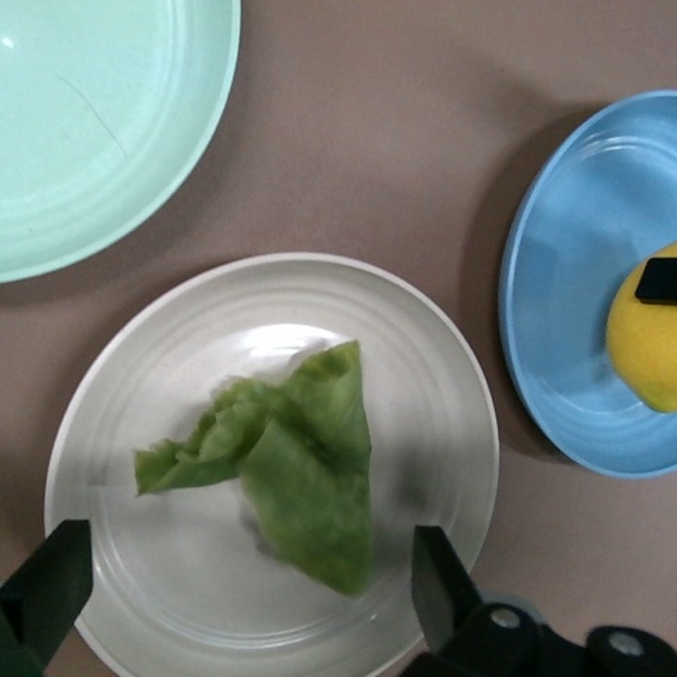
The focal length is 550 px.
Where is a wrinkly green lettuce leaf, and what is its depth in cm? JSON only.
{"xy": [294, 440], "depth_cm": 22.5}
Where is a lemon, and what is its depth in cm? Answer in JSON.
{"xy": [670, 351], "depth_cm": 22.9}
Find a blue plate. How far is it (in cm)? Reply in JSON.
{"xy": [642, 177], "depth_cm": 28.6}
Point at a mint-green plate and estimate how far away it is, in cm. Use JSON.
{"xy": [9, 133], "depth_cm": 19.4}
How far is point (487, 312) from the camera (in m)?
0.274
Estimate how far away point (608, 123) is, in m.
0.258
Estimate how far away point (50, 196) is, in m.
0.198
